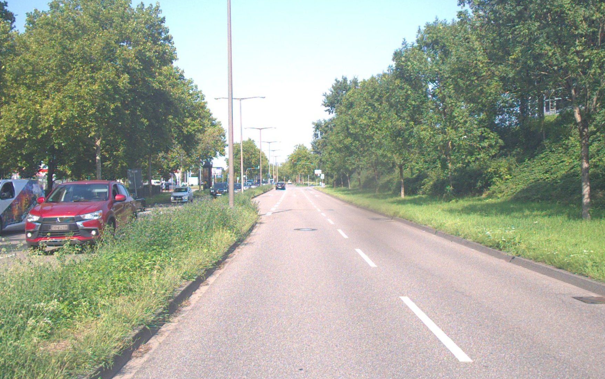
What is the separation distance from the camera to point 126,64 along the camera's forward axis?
126 feet

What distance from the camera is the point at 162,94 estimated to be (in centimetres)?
4176

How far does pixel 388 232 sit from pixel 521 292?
10.6m

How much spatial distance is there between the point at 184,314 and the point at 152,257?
1.64m

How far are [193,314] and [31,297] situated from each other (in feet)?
6.51

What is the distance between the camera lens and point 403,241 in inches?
620

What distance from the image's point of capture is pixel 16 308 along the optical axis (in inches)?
194

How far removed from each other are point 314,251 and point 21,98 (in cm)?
3129

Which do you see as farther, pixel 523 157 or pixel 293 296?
pixel 523 157

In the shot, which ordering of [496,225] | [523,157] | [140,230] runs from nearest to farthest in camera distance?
[140,230] → [496,225] → [523,157]

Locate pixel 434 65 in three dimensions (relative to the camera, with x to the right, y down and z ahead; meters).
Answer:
(7.07, -6.32, 29.85)

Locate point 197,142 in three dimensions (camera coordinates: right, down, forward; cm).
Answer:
(-1133, -478, 6051)

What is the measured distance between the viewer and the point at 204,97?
56181mm

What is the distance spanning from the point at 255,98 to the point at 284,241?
44464 millimetres

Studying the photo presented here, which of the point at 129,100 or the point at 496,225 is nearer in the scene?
the point at 496,225

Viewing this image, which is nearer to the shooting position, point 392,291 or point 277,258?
point 392,291

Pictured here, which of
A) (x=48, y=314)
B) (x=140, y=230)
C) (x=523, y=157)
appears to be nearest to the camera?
(x=48, y=314)

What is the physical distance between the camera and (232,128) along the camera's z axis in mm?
23981

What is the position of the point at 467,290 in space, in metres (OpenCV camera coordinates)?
(2.48, 1.44, 8.44)

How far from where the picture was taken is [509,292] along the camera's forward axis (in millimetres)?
8272

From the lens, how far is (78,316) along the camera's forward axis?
5461 millimetres

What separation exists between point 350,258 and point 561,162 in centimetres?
2123

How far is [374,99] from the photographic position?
151 feet
